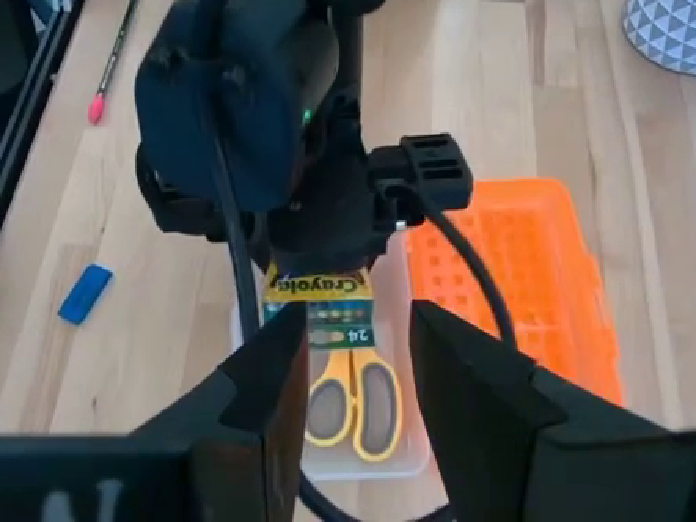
To reach the orange lid at x=519, y=224, the hand has to go right.
From the end effector fingertips to the yellow-handled scissors at x=354, y=387 it is 28.3 cm.
The orange lid at x=519, y=224 appears at a camera distance of 42.1 cm.
